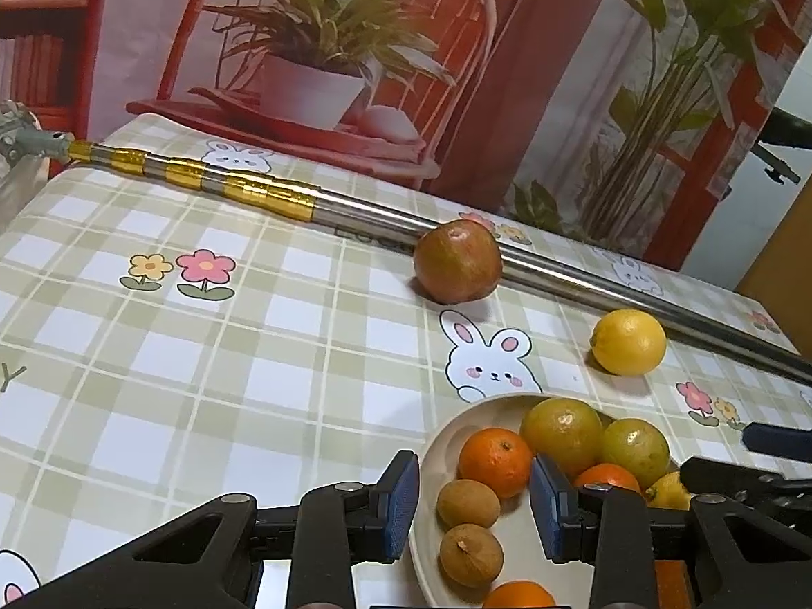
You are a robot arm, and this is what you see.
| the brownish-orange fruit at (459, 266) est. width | 6.4 centimetres. |
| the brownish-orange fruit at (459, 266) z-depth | 36.2 centimetres. |
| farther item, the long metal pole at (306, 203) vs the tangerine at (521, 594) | The long metal pole. |
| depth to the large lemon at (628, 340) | 38.6 centimetres. |
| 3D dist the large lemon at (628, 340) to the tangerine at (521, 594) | 24.2 centimetres. |
